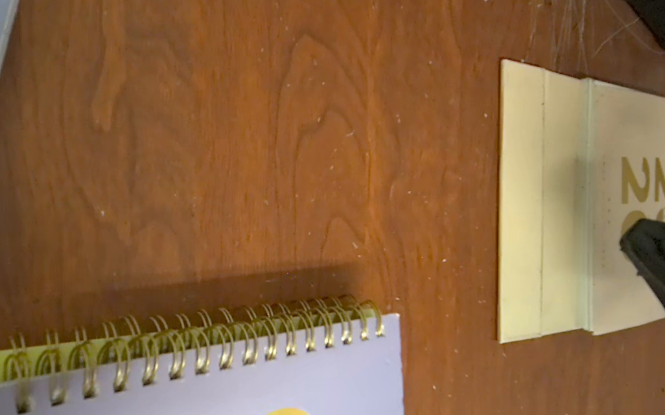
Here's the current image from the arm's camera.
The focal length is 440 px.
- the surface at (x=598, y=93) distance to camera: 33 cm
- depth difference (the surface at (x=457, y=18) farther than the surface at (x=116, y=272)): 11 cm
- the surface at (x=619, y=165)–the surface at (x=598, y=93) distance: 5 cm
- the surface at (x=334, y=217) depth (from camera): 20 cm
